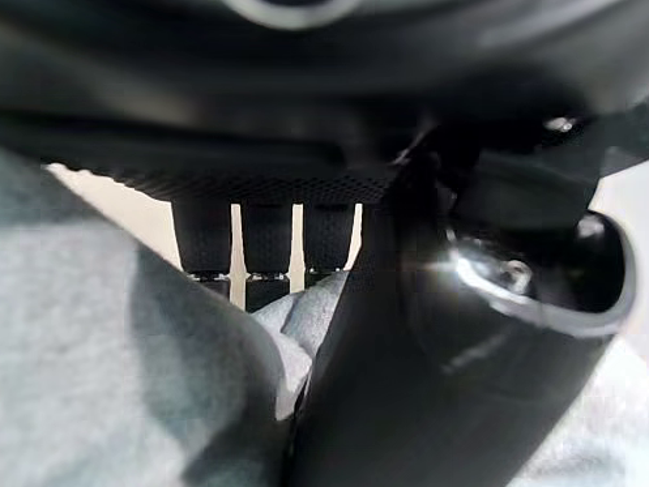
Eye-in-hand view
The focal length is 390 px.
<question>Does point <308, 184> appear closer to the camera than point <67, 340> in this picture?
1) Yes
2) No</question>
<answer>2)</answer>
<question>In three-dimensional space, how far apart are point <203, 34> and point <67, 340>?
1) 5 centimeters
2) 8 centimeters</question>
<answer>1)</answer>
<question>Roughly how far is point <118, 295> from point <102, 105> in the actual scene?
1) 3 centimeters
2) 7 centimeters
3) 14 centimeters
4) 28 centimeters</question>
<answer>1)</answer>
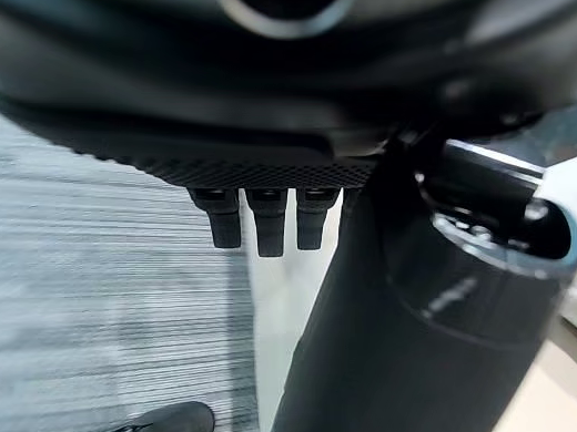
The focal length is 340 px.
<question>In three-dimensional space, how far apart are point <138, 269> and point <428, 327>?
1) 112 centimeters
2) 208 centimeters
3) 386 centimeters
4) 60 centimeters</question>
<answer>4)</answer>
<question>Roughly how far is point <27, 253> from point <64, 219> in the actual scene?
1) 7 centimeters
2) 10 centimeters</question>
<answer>1)</answer>
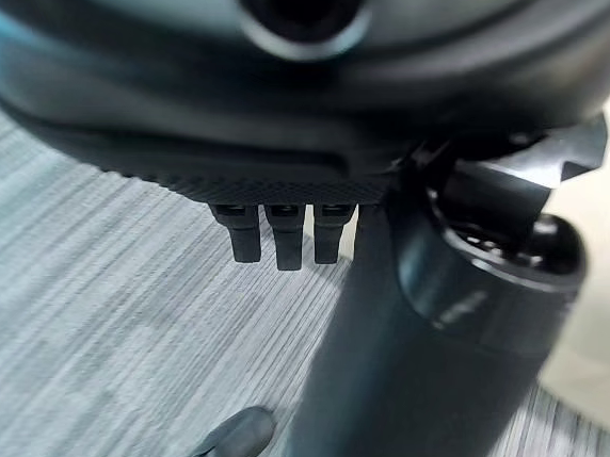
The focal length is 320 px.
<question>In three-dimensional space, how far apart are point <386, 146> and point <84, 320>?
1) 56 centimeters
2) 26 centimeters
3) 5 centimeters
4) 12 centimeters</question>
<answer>1)</answer>
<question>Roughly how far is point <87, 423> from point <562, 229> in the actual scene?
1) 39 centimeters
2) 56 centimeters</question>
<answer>2)</answer>
